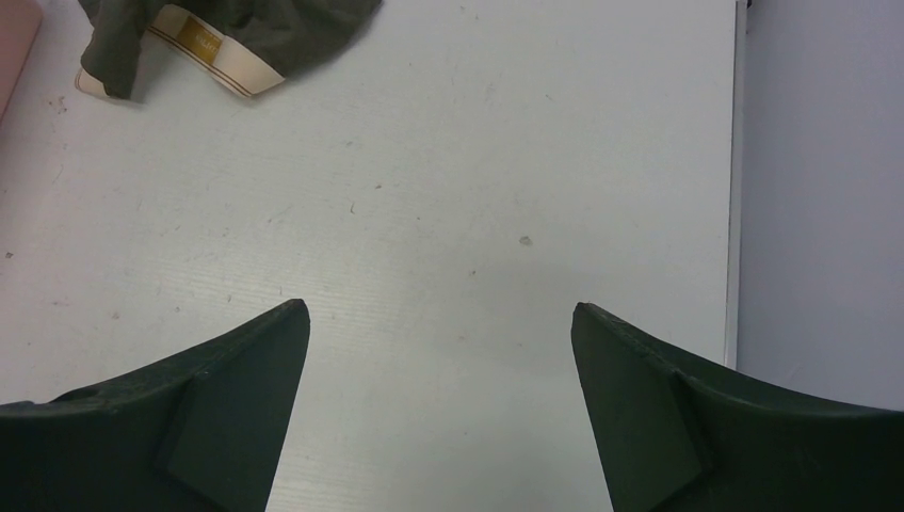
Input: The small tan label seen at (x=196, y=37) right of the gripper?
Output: No
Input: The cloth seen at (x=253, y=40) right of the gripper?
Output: No
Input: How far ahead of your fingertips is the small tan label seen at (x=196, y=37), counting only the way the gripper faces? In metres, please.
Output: Approx. 0.315 m
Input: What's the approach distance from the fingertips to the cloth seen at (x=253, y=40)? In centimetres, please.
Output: Approx. 29.2 cm
